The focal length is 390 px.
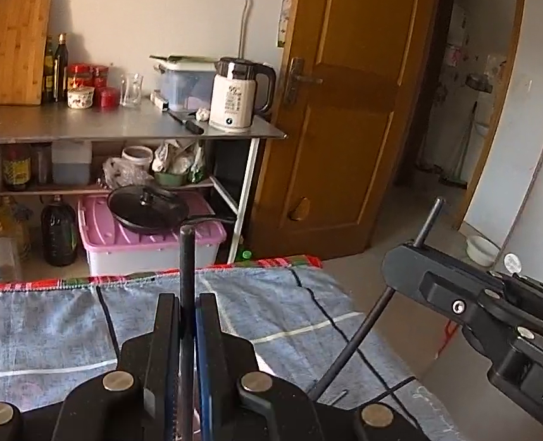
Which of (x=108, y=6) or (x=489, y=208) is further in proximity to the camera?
(x=489, y=208)

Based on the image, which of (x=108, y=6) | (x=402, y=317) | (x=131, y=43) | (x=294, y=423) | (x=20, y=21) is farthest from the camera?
(x=402, y=317)

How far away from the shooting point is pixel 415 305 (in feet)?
6.286

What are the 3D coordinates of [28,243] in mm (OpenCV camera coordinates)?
(-1021, 111, 1418)

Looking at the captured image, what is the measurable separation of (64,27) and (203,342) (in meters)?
1.520

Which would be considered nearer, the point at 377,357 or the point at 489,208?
the point at 377,357

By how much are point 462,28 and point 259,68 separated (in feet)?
9.374

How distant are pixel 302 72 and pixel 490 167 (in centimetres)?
191.6

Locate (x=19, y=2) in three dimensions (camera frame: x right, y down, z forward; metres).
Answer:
(-0.860, -0.790, 1.013)

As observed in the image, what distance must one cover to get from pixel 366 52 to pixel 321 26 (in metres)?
0.264

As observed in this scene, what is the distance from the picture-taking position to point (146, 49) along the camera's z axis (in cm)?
139.0

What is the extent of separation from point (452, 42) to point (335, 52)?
235.0 cm

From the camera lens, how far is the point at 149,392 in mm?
76

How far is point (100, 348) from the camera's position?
0.448 m

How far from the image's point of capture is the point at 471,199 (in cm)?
273.6

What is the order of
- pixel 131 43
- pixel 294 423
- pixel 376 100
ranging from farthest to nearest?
pixel 376 100 → pixel 131 43 → pixel 294 423

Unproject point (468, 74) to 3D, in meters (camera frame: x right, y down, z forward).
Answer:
(2.013, -1.367, 3.297)

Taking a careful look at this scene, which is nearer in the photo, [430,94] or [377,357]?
[377,357]

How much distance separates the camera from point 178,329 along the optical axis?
0.105 m

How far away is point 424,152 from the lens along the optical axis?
3423 mm

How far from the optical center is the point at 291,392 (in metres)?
0.080

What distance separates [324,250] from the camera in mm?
2005

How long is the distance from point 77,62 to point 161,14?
1.276 ft
